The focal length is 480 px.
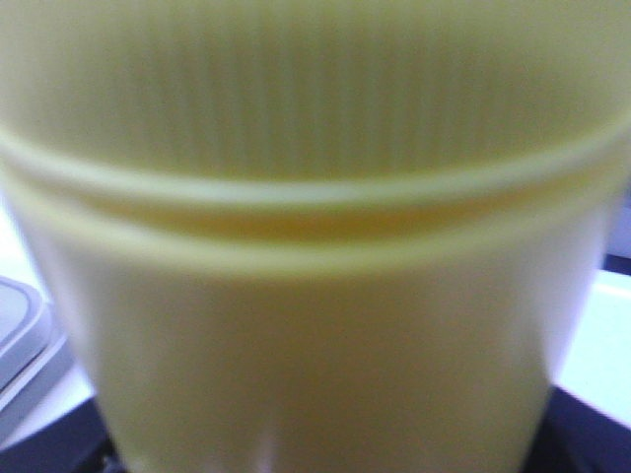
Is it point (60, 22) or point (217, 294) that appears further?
point (60, 22)

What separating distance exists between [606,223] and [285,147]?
0.16 meters

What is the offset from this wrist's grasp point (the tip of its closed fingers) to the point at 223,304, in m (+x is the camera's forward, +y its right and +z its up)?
(0.007, -0.026, 0.012)

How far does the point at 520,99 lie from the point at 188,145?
5.54 inches

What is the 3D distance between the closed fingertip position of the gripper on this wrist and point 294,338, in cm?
1.8

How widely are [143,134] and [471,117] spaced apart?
13.2 cm

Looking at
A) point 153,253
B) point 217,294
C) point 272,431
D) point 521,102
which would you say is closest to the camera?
point 272,431

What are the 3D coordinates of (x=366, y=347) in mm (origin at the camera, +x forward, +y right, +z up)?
(98, 11, -25)

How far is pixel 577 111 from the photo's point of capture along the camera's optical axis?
0.25 metres

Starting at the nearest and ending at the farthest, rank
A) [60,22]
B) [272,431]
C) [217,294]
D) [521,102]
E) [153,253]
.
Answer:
[272,431]
[217,294]
[153,253]
[60,22]
[521,102]

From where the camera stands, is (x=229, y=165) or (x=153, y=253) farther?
(x=229, y=165)

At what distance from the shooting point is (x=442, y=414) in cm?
7.4

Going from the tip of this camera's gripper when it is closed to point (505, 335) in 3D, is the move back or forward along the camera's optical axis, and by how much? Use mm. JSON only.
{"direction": "forward", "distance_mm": 21}

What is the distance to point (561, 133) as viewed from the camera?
9.17 inches

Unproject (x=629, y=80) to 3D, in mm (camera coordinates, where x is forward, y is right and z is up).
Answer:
(255, 165, 76)

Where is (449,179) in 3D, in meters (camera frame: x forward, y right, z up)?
(0.184, 0.052, 0.017)

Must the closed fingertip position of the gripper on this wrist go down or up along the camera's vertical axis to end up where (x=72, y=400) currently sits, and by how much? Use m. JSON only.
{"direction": "down", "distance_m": 0.048}

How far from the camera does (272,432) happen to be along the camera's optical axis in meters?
0.08

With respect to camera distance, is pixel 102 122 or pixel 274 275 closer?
pixel 274 275

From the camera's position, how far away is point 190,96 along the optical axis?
0.19m

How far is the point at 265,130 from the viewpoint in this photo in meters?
0.19

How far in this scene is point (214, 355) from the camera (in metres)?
0.10

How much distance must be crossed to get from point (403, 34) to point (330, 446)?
17.9cm

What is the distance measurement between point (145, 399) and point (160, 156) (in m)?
0.13

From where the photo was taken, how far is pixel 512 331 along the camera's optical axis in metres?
0.14

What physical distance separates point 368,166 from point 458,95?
2.02 inches

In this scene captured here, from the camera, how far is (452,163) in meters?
0.20
